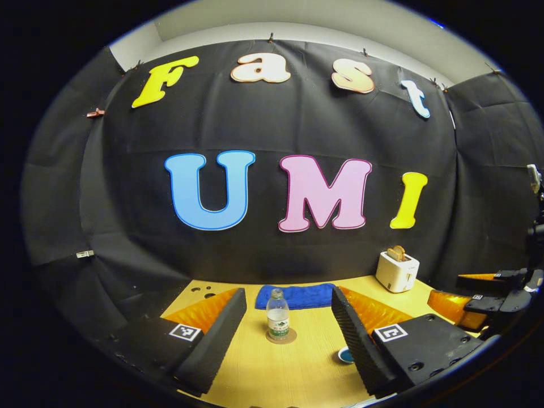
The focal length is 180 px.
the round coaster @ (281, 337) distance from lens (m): 0.404
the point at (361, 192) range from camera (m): 0.659
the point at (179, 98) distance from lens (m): 0.576
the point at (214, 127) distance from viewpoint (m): 0.610
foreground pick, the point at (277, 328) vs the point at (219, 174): point at (277, 328)
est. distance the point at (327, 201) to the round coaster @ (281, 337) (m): 0.566
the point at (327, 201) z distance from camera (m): 0.664
